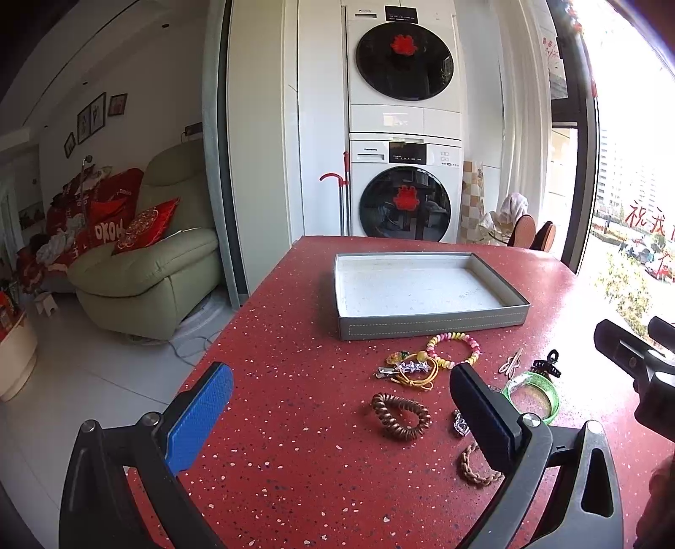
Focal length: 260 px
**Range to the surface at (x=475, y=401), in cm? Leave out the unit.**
8.2

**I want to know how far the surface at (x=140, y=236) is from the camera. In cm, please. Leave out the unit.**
105.5

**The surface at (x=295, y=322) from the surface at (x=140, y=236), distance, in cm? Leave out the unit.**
124.7

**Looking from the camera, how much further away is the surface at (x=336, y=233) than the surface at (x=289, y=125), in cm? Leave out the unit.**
44.6

